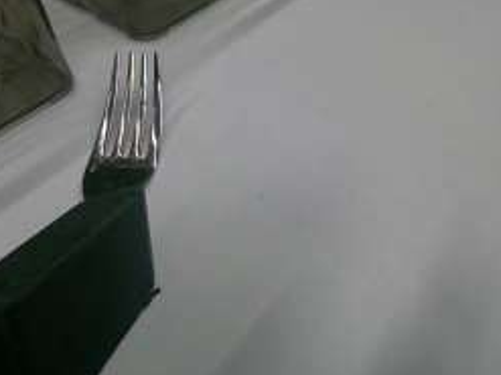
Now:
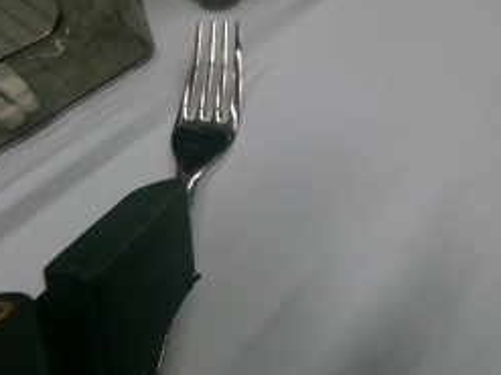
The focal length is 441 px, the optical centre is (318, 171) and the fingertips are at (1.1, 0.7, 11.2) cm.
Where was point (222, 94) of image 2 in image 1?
[140, 129]
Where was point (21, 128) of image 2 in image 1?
out of view
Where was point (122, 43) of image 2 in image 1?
[37, 77]
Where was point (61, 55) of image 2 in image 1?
out of view
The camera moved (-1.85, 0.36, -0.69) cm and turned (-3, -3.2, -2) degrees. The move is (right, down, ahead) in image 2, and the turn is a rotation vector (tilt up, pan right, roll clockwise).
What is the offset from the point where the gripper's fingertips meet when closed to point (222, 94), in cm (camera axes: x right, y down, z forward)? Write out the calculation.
Match in image 1: (140, 129)
Lens distortion: small
Corrected for the turn = (140, 129) rotated by (3, 3.2, 2) degrees = (169, 101)
Disparity in x = 169 - 222 = -53 px
Pixels from centre = 169 - 318 = -149 px
Depth = (focal length * move right - pixels from centre * move ahead) / disparity = (441 * (-1.85) - (-149) * (-0.69)) / (-53) = (-815.85 - 102.81) / (-53) = -918.66 / (-53) = 17.3 cm
Right of the camera = (x - centre x) * depth / focal length = (222 - 318) * 17.3 / 441 = -3.8 cm
Down from the camera = (y - centre y) * depth / focal length = (94 - 171) * 17.3 / 441 = -3.0 cm
Offset = (right, down, depth) - fingertips = (-3.8, -3.0, 17.3) - (1.1, 0.7, 11.2) = (-4.9, -3.7, 6.1) cm
Between the fingers? no
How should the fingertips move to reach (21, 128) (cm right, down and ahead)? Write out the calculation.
Match in image 1: out of view, so can't triangulate
Depth: about 15.9 cm
Right of the camera = (x - centre x) * depth / focal length = (21 - 318) * 15.9 / 441 = -10.7 cm
Down from the camera = (y - centre y) * depth / focal length = (128 - 171) * 15.9 / 441 = -1.6 cm
Offset = (right, down, depth) - fingertips = (-10.7, -1.6, 15.9) - (1.1, 0.7, 11.2) = (-11.8, -2.3, 4.7) cm
Between the fingers? no
